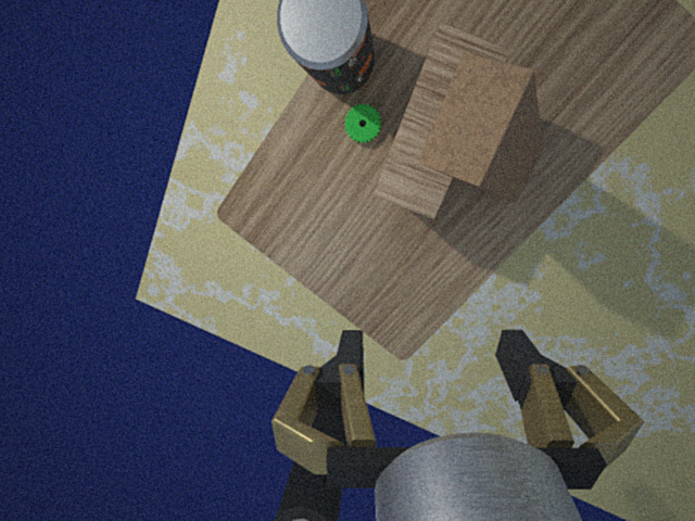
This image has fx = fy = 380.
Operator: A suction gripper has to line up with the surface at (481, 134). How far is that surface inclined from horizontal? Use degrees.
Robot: 24
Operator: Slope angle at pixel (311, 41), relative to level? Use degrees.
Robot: 0
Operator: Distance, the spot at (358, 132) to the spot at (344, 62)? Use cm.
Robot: 11.2
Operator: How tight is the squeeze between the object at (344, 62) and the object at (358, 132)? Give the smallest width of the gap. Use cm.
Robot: 1.4
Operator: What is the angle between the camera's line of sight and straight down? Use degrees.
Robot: 17
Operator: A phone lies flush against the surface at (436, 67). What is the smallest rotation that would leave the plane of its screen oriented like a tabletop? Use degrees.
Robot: 0
